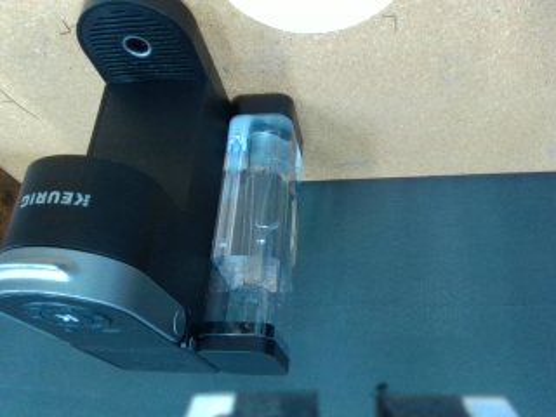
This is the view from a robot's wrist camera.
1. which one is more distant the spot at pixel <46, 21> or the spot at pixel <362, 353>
the spot at pixel <362, 353>
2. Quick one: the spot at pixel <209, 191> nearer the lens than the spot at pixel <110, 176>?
no
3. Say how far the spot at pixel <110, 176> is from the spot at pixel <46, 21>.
9.9 inches
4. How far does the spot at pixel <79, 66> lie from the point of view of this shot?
24.3 inches
